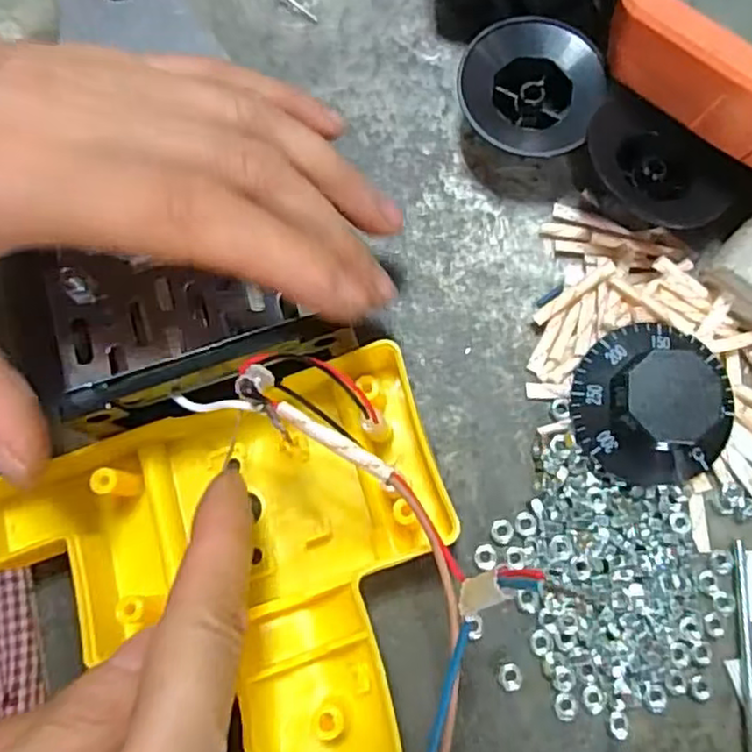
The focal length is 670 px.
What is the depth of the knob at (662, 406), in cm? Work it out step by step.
Opposite edges: (645, 322), (645, 489)
Actual span ~ 4.9 cm
Span in the image = 489 - 322 = 167 px
Depth = focal length * actual span / span in the image = 670 * 4.9 / 167 = 19.7 cm
